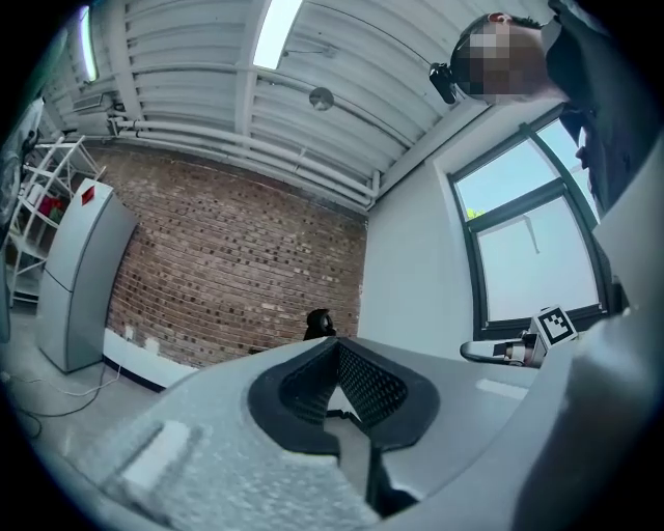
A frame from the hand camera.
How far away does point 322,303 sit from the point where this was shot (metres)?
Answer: approx. 1.52m
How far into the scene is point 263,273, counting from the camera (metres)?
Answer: approx. 1.36m
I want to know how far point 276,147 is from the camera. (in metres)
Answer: approx. 1.35m
